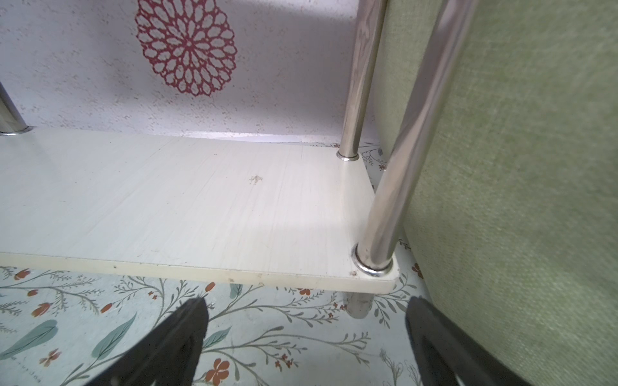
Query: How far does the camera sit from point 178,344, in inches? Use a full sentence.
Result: Point 178,344 is at a depth of 2.9 in.
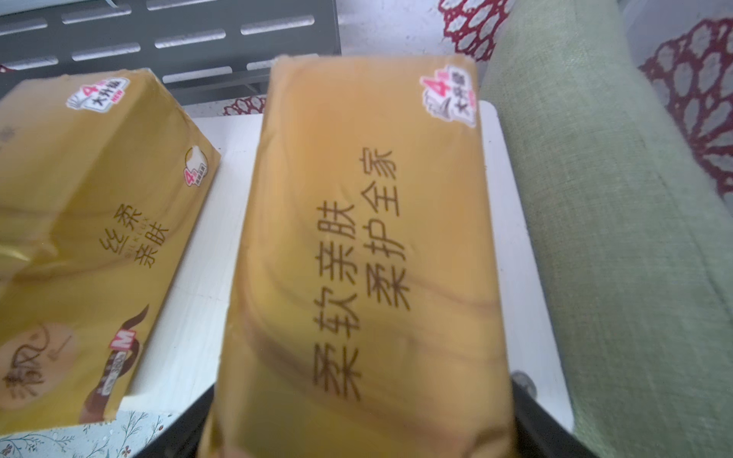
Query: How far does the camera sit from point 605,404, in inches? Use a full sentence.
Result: Point 605,404 is at a depth of 4.1 in.
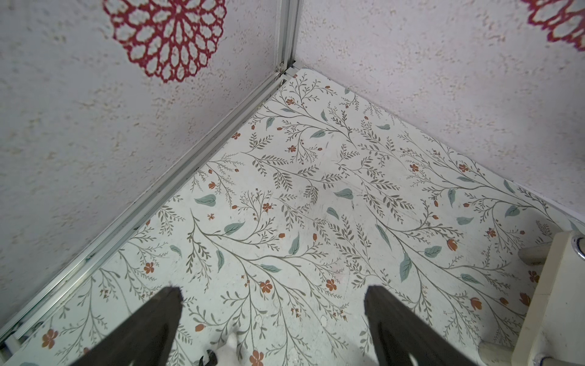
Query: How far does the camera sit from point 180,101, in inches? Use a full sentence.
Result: Point 180,101 is at a depth of 13.0 in.
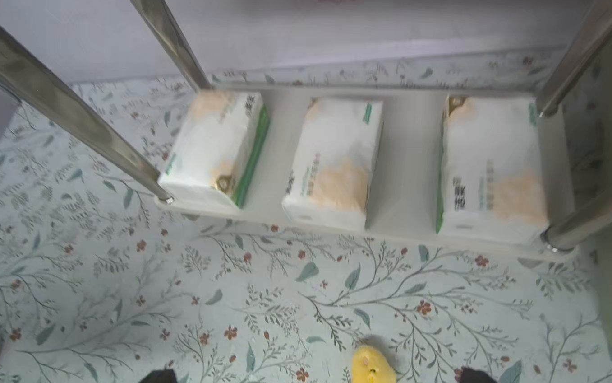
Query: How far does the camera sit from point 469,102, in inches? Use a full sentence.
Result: Point 469,102 is at a depth of 12.7 in.
